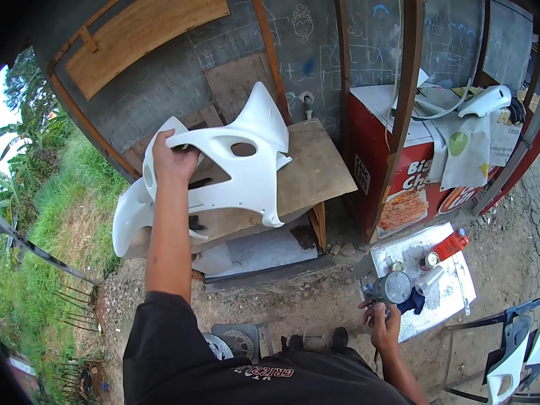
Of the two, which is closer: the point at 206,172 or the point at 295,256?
the point at 206,172

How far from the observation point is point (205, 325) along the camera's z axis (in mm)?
1471

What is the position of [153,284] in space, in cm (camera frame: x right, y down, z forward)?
(-24.4, 16.4, 35.4)

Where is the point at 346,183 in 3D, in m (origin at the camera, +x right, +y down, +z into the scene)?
(0.290, -0.073, 0.751)

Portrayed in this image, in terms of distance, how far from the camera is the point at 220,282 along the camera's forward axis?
1.615 meters

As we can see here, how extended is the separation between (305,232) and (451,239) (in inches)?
39.66

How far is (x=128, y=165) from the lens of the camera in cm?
99.7

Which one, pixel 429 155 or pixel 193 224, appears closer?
pixel 429 155

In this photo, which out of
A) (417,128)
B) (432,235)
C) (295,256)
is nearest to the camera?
(417,128)

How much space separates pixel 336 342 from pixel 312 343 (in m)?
0.175

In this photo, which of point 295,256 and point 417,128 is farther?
point 295,256

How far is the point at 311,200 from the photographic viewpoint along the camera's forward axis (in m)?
0.753

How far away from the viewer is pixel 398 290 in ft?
0.948

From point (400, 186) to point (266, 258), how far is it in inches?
41.18

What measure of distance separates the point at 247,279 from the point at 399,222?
1.180 metres

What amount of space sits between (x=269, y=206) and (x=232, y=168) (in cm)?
16.9

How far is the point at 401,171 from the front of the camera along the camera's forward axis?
0.735m

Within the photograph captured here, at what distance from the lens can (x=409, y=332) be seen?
591 millimetres

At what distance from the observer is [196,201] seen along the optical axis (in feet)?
1.574

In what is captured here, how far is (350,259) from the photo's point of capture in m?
1.472

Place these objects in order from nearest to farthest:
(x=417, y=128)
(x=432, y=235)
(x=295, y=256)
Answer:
(x=417, y=128)
(x=432, y=235)
(x=295, y=256)

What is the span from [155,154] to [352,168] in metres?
1.176

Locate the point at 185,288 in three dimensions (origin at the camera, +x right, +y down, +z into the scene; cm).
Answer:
(-18.3, 17.8, 38.7)
